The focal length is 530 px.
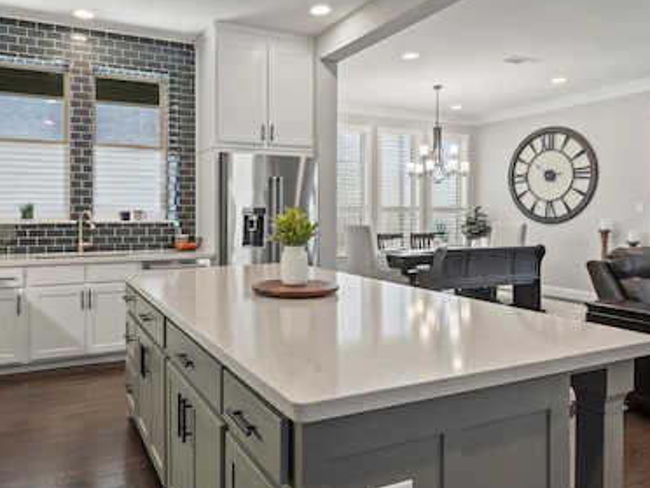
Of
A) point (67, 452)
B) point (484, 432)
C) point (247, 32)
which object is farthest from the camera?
point (247, 32)

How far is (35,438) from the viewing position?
2922 mm

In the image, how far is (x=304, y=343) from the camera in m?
1.44

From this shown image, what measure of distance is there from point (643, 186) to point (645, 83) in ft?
4.29

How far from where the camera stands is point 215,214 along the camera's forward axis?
4.60 meters

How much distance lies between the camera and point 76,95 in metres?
4.51

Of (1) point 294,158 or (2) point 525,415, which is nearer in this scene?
(2) point 525,415

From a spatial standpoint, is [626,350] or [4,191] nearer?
[626,350]

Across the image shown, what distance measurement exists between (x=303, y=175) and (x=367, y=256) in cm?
171

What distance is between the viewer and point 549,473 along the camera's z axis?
4.71 ft

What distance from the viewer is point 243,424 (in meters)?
1.29

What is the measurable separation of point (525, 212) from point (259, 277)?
22.8 feet

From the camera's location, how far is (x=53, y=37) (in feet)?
14.3

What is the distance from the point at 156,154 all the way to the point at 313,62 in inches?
69.2

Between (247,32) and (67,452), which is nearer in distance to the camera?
(67,452)

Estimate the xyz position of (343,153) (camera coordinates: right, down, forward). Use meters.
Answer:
(0.26, -1.43, 8.21)

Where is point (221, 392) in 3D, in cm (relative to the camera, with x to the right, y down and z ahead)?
(-29, 40, 144)

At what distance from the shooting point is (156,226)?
493cm

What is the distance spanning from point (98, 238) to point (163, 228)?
0.60 metres

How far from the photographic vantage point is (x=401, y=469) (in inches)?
47.3

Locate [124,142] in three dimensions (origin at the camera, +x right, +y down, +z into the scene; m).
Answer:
(-1.88, -0.95, 4.75)

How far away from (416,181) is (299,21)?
4753 millimetres

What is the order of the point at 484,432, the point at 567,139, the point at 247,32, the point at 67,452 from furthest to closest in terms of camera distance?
the point at 567,139 > the point at 247,32 > the point at 67,452 > the point at 484,432
